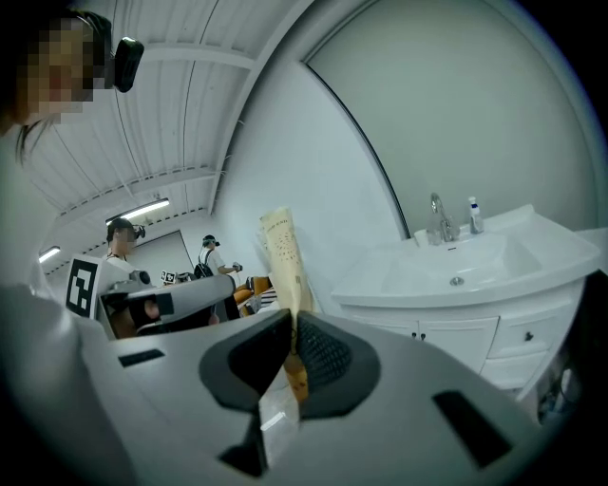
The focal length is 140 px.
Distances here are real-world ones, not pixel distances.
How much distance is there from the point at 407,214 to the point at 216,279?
40.88 inches

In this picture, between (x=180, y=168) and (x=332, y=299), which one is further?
(x=180, y=168)

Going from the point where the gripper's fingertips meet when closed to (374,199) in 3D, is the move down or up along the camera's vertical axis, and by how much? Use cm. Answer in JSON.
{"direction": "up", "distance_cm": 31.2}

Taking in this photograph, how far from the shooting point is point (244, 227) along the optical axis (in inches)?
93.90

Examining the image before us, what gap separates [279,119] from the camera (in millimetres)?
1058

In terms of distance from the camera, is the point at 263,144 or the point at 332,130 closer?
the point at 332,130

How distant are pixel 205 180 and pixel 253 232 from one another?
5.284 feet

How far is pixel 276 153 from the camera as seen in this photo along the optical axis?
123.9 cm

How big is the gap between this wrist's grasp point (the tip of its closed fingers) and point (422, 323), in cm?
55.1

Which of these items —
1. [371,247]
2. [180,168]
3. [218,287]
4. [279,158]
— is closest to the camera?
[218,287]

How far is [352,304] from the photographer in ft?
1.74

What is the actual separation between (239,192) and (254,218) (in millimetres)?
515

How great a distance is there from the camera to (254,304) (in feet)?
5.40

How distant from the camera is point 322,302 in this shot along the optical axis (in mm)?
1514

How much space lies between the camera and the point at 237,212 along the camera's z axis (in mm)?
2411

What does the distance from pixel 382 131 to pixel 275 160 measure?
96.2 cm

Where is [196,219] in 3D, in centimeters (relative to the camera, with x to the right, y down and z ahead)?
(-290.8, -62.4, 340.3)

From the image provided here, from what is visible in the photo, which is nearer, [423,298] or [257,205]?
[423,298]

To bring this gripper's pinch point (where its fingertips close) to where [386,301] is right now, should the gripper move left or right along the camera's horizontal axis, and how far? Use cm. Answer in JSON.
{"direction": "right", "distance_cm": 28.9}

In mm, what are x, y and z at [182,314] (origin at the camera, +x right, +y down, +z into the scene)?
(-109, 67, 101)

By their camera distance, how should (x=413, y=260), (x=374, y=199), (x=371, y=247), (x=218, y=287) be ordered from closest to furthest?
(x=218, y=287)
(x=413, y=260)
(x=374, y=199)
(x=371, y=247)

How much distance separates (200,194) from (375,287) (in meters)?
3.69

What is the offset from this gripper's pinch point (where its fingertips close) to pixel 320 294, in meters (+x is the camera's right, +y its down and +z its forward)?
(0.209, 0.516, 1.391)

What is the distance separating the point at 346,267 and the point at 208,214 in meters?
4.01

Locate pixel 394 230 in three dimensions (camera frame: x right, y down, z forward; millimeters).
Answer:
(552, -73, 767)

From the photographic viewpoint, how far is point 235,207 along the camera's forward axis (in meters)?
2.40

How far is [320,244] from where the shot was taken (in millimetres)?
1250
